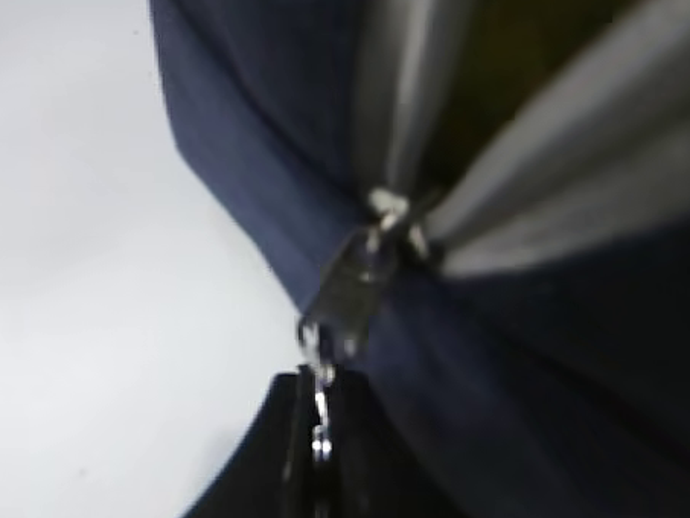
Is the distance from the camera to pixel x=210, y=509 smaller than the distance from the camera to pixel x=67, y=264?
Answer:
yes
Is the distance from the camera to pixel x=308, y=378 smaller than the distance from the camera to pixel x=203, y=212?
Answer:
yes
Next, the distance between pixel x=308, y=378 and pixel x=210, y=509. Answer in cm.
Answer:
3.6
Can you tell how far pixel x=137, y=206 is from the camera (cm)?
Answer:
19.4
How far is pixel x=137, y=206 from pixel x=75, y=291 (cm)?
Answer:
2.7
